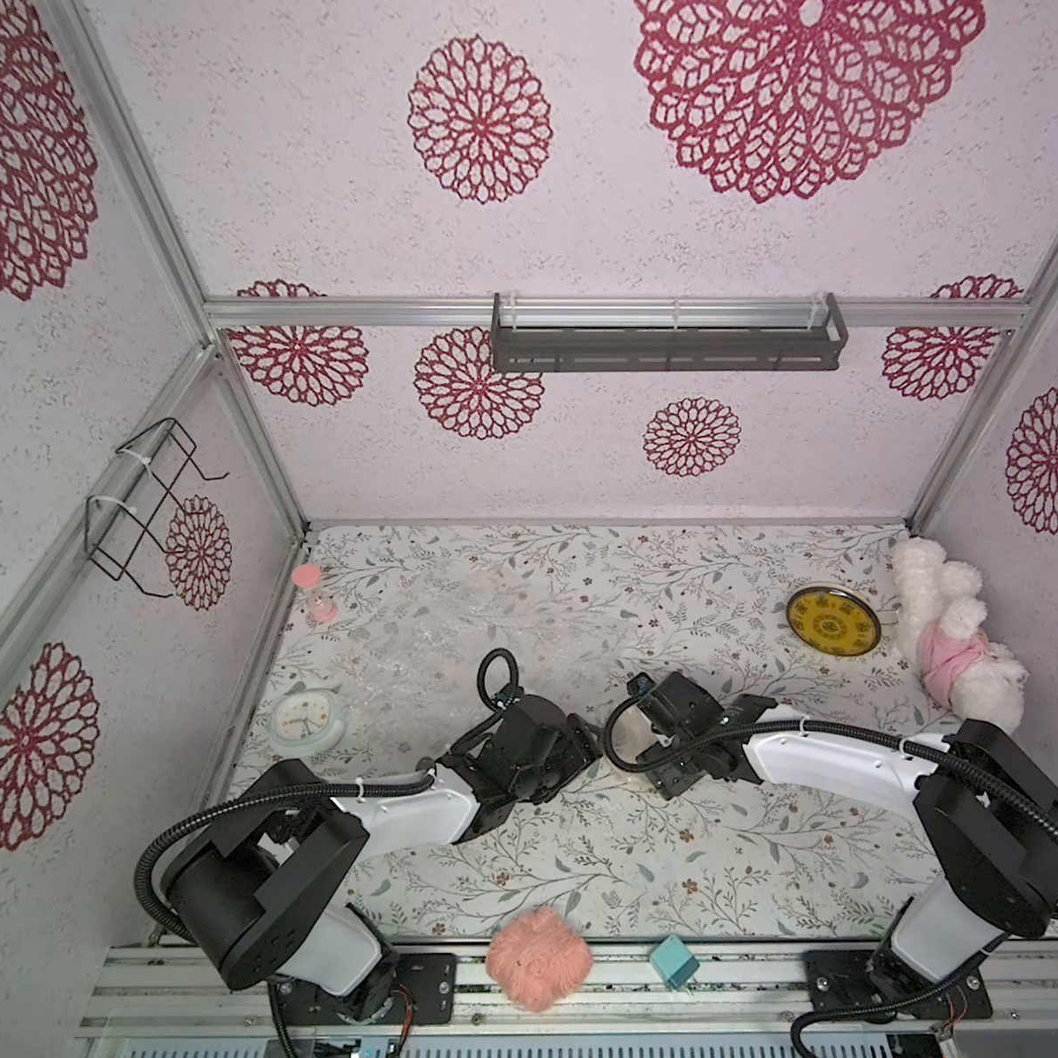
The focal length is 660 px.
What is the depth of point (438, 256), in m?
0.898
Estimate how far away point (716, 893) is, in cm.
82.8
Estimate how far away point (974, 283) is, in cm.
93.8
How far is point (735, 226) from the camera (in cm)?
87.3
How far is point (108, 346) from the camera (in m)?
0.780
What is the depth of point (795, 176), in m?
0.830
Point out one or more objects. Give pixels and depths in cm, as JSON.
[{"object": "white round clock", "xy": [309, 721], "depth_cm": 94.5}, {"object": "aluminium front rail frame", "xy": [149, 987], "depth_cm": 77.1}, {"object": "teal small cube", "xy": [674, 960], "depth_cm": 76.0}, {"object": "white plush poodle pink shirt", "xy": [943, 614], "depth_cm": 93.8}, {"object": "pink fluffy ball", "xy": [540, 959], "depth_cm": 72.3}, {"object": "small pink cup", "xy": [323, 609], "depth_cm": 108.3}]
